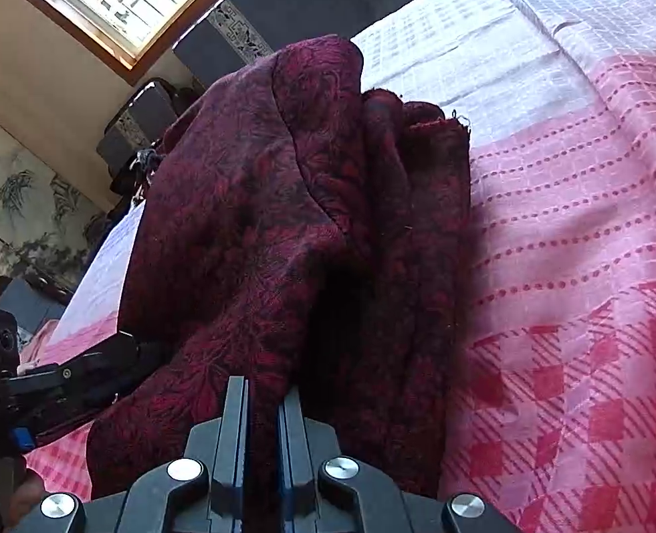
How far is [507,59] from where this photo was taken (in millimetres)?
272

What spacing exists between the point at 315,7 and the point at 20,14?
1484 mm

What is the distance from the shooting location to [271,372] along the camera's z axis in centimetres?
11.6

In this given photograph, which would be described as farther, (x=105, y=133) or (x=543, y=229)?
(x=105, y=133)

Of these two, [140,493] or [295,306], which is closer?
[140,493]

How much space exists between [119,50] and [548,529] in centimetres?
214.4

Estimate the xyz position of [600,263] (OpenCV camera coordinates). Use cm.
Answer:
(11.2, -0.2, 14.1)

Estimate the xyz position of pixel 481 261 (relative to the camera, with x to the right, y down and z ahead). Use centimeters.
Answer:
(7.2, -0.3, 18.4)

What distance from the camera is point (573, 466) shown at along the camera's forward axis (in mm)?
103

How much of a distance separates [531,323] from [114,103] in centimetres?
212.4

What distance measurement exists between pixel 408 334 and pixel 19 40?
90.94 inches

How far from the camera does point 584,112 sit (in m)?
0.191

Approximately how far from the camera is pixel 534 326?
14.6 centimetres

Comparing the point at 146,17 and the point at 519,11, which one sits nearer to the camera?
the point at 519,11

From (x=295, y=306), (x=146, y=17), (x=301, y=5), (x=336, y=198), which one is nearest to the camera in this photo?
(x=295, y=306)

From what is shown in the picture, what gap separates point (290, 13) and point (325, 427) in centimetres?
144.3

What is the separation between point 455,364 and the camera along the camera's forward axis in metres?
0.159

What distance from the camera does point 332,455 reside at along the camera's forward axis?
85mm

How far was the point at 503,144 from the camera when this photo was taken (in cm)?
22.3

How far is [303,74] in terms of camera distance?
17.8 centimetres

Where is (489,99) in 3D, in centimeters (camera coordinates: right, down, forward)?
(11.7, -11.6, 25.8)

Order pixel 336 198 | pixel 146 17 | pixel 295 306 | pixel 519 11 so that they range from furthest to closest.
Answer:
pixel 146 17, pixel 519 11, pixel 336 198, pixel 295 306

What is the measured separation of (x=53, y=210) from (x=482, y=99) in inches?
89.86
